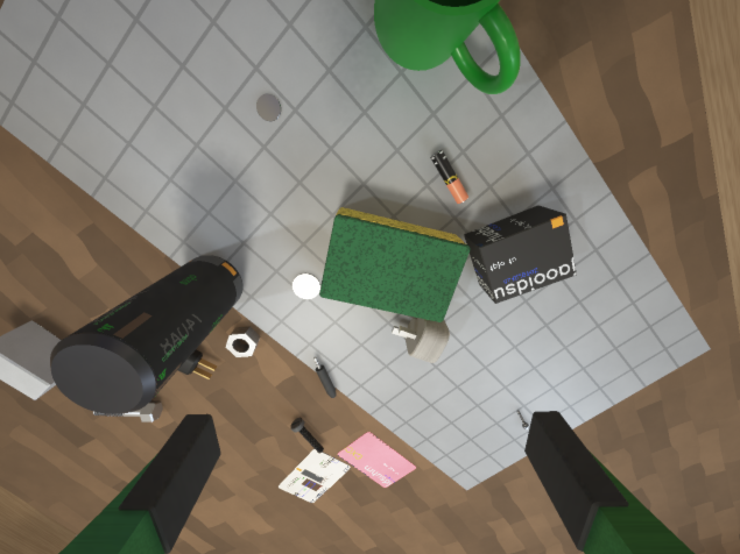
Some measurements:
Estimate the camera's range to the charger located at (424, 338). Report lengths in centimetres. 25.9 cm from the camera.
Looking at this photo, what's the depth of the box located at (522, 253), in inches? Roughly 9.2 in.
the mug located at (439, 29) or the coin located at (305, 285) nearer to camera I'd say the mug.
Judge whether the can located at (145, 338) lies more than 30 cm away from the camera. no
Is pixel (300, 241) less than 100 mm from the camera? no
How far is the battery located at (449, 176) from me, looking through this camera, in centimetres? About 24.1 cm.
